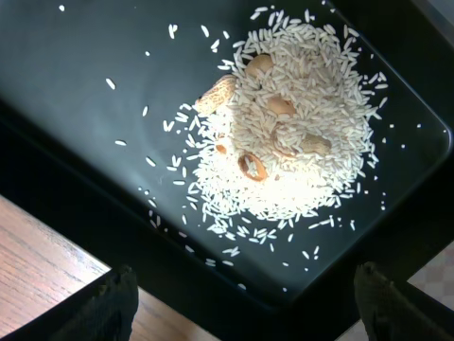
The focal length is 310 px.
Question: How far would my fingertips travel in a straight line to get to the black tray seen at (x=89, y=207)?
1. 0.07 m
2. 0.12 m
3. 0.04 m
Answer: 2

